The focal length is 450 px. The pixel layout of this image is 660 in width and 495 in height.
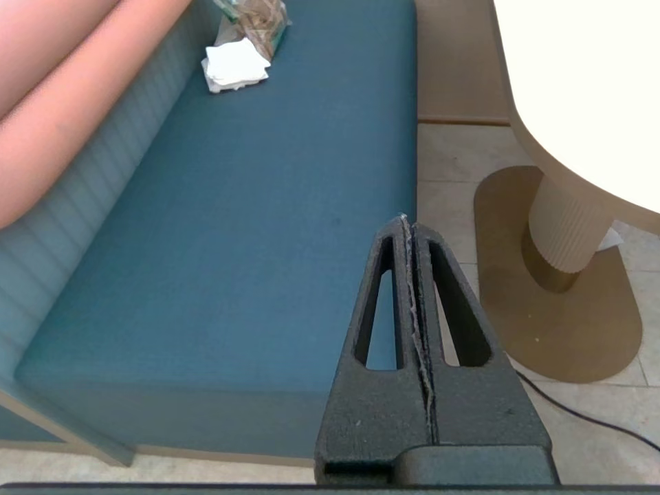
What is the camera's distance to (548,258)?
1.007m

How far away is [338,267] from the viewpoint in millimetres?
675

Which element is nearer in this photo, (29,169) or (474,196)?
(29,169)

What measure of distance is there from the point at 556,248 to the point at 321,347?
2.120ft

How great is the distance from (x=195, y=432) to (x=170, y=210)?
0.370 m

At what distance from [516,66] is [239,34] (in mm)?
812

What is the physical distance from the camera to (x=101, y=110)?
2.212ft

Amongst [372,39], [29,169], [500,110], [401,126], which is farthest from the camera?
[500,110]

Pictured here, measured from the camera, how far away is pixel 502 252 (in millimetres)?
1160

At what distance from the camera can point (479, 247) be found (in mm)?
1177

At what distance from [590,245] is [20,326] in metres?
1.017

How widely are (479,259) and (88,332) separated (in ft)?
2.898

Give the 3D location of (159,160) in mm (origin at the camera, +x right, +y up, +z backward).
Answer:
(-315, 162, -871)

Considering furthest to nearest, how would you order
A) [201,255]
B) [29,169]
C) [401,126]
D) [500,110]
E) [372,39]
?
1. [500,110]
2. [372,39]
3. [401,126]
4. [201,255]
5. [29,169]

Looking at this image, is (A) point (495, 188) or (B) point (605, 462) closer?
(B) point (605, 462)

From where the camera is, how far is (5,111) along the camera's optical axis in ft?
1.803

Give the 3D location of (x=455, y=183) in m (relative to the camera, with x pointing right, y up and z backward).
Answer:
(0.377, 0.191, -1.329)

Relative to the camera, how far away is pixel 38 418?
0.710 metres

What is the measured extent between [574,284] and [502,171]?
0.429m

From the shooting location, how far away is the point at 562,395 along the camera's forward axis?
92.8cm

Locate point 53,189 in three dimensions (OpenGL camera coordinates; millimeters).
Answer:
(-395, 84, -684)

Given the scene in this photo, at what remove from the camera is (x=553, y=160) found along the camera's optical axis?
367 millimetres

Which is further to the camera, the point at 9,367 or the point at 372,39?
the point at 372,39
